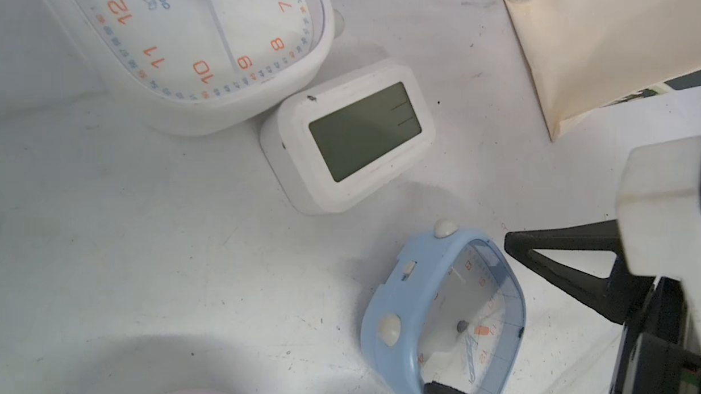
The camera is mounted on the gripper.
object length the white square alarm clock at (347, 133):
9.1 cm
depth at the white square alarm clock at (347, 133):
18.8 cm
